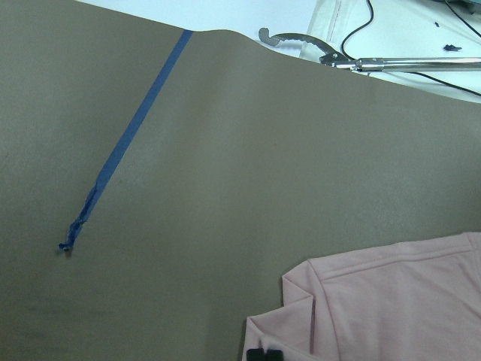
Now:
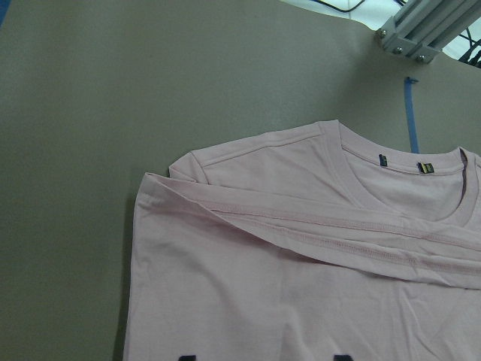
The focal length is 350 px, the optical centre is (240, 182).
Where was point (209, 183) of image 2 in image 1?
[327, 300]
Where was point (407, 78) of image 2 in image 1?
out of view
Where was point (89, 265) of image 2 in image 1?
out of view
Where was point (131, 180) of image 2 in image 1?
[240, 288]
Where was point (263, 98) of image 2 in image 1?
[395, 199]
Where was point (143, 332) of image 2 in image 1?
out of view
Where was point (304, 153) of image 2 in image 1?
[450, 272]
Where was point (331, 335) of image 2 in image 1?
out of view
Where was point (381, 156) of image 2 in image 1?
out of view
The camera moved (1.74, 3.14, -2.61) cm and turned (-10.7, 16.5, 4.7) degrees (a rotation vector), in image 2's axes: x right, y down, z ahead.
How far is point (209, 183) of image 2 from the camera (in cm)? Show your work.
In image 1: (327, 300)
Lens distortion: small
With the camera's turn undone = (327, 300) rotated by (10.7, -16.5, -4.7) degrees = (229, 225)
Parallax in y = 225 - 183 = 42 px
Pixels from centre = 225 - 182 = 43 px
Depth = (focal length * move down - pixels from centre * move ahead) / parallax = (350 * 3.14 - 43 * (-2.61)) / 42 = (1099 - (-112.23)) / 42 = 1211.23 / 42 = 28.8 cm
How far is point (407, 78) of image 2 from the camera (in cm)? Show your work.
In image 1: out of view, so can't triangulate
Estimated depth ≈ 39.9 cm
